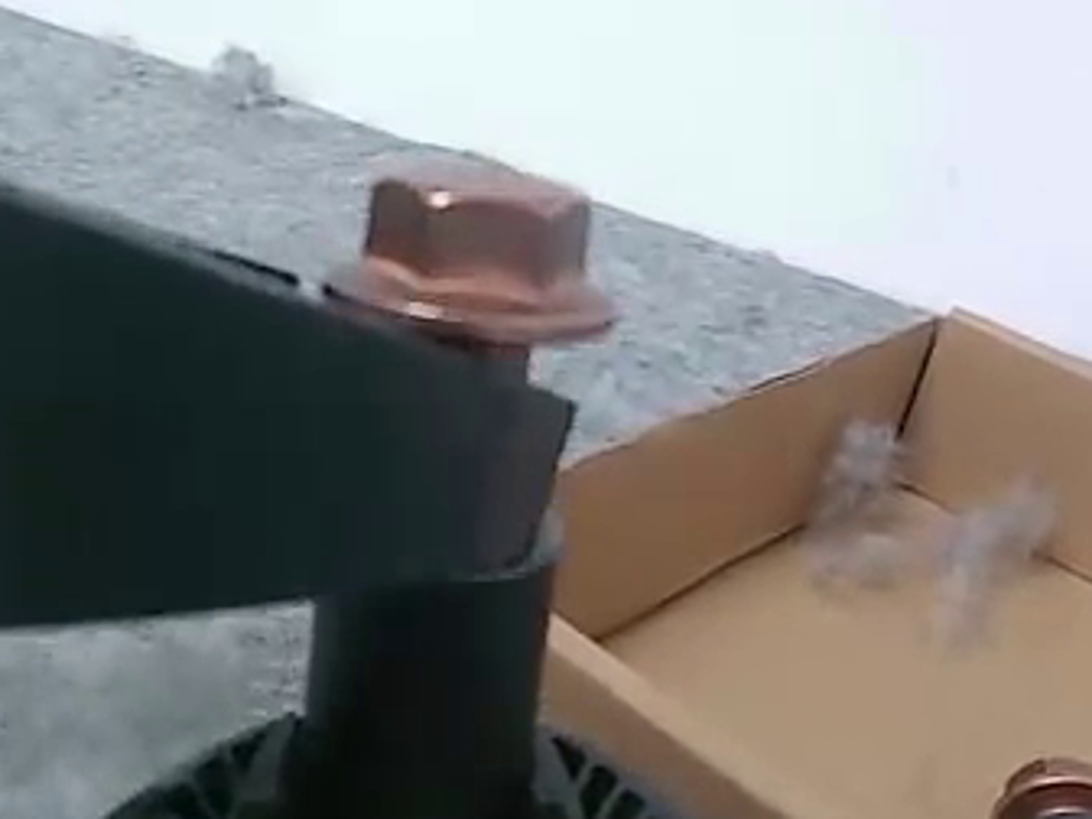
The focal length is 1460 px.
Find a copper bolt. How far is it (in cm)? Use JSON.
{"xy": [469, 261], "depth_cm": 10.5}
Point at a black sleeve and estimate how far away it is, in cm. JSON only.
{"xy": [407, 713], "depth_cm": 11.4}
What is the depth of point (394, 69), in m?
0.501
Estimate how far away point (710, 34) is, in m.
0.440
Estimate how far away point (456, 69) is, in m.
0.488
